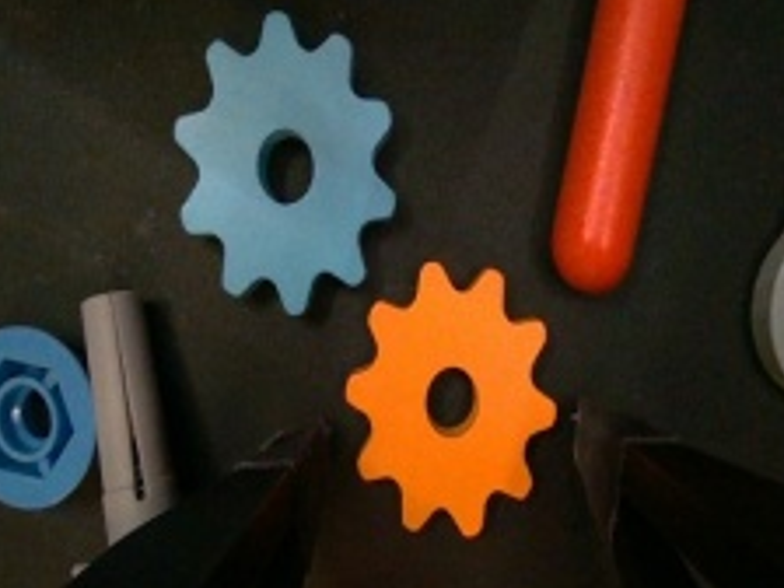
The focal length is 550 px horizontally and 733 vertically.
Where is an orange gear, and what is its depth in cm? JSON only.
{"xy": [449, 393], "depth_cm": 14.9}
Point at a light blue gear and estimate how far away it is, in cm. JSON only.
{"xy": [285, 166], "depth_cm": 14.2}
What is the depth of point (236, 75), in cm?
13.2
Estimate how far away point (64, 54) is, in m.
0.138
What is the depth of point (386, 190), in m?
0.136
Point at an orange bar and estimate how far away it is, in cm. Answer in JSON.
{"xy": [631, 103], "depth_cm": 12.5}
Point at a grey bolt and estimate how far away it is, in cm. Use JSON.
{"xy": [117, 400], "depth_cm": 13.1}
